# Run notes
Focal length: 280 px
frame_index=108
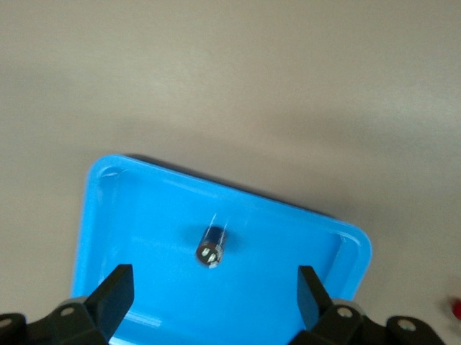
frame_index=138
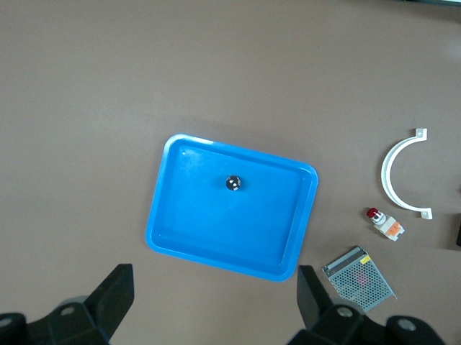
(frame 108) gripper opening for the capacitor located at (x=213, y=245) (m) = 0.03
